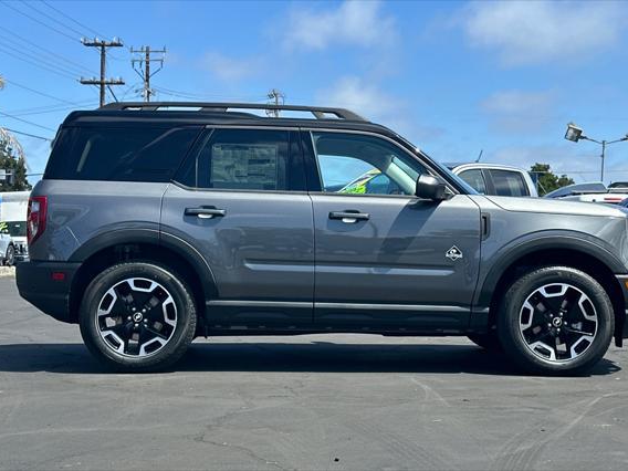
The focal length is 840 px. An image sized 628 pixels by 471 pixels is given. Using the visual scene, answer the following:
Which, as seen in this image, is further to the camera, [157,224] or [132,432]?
[157,224]

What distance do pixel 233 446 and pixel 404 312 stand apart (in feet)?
7.01

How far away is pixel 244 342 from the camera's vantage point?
8607mm

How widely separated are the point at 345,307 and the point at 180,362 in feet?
5.35

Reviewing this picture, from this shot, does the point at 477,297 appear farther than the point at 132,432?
Yes

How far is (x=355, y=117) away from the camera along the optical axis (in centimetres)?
704

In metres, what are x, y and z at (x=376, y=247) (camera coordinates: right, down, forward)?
(0.48, 0.09, 6.51)

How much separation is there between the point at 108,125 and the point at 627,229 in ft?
13.9

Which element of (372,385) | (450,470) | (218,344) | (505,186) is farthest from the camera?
(505,186)

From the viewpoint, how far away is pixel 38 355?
25.1 ft

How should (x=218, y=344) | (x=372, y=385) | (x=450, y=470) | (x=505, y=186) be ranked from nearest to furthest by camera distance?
(x=450, y=470)
(x=372, y=385)
(x=218, y=344)
(x=505, y=186)

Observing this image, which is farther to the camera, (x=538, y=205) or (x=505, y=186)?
(x=505, y=186)

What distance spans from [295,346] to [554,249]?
282 cm

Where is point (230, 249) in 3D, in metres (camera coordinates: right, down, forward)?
(-0.65, 0.11, 6.53)

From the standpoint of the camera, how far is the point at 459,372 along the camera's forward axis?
6934 mm

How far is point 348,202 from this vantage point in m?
6.57

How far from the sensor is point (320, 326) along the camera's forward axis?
261 inches

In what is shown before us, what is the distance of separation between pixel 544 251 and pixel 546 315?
51 centimetres

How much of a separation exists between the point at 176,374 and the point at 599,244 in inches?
138

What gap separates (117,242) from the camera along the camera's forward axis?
655cm

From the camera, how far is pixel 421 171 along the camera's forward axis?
266 inches

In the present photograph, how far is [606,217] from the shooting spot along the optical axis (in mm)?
6734

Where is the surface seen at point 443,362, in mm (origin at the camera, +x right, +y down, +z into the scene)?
(1152, 1123, 7454)
